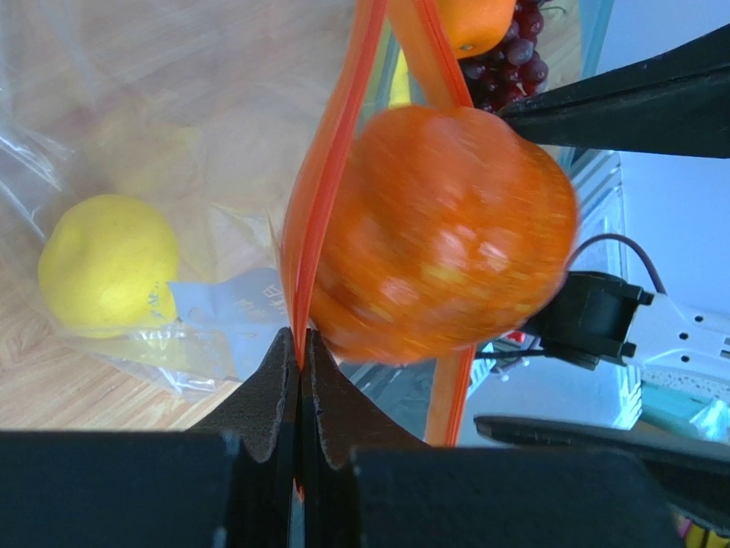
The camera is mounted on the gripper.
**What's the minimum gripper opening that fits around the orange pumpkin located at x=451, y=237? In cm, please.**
5.9

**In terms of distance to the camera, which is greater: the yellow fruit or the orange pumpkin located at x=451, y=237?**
yellow fruit

